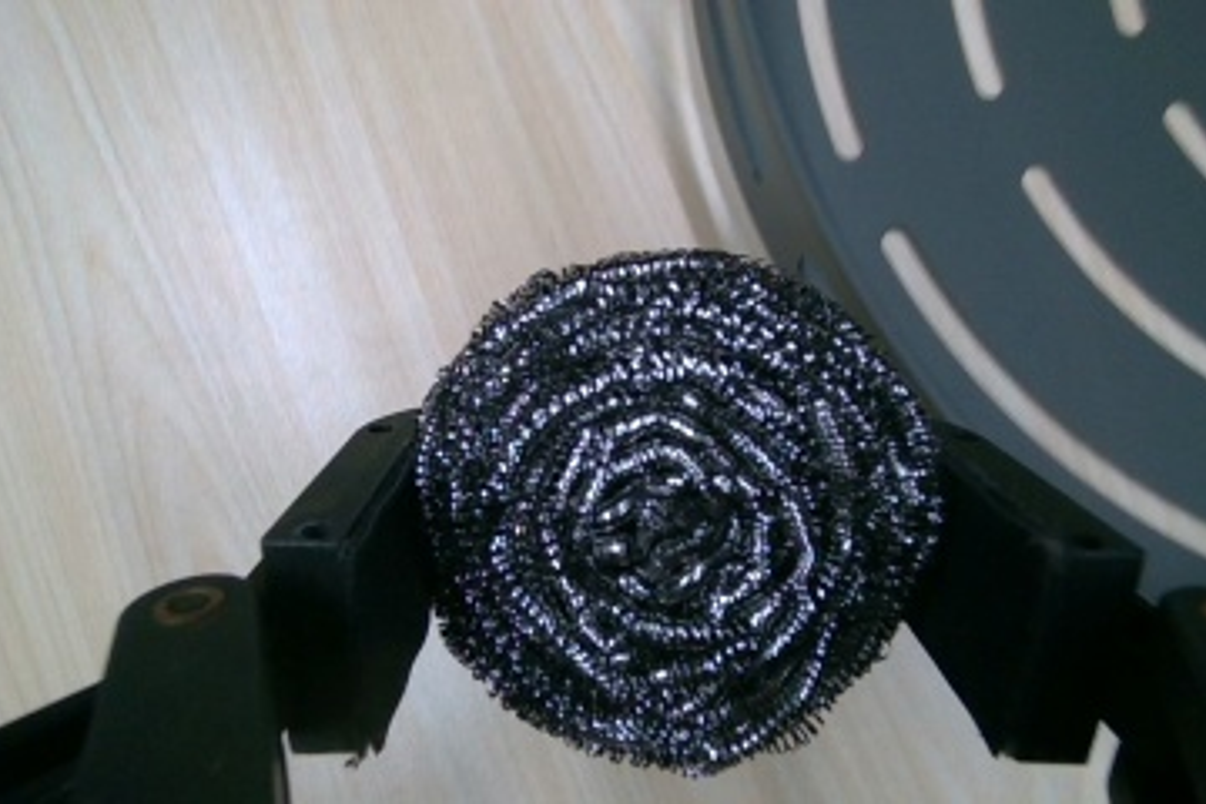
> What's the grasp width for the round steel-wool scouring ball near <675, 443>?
I'd put it at 5.6 centimetres.
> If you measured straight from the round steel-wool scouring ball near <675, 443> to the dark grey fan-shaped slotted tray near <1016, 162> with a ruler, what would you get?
About 16.6 centimetres.
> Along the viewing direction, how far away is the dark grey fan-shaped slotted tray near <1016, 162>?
Roughly 18.7 centimetres from the viewpoint.
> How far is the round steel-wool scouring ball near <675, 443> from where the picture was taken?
Depth: 7.5 centimetres.
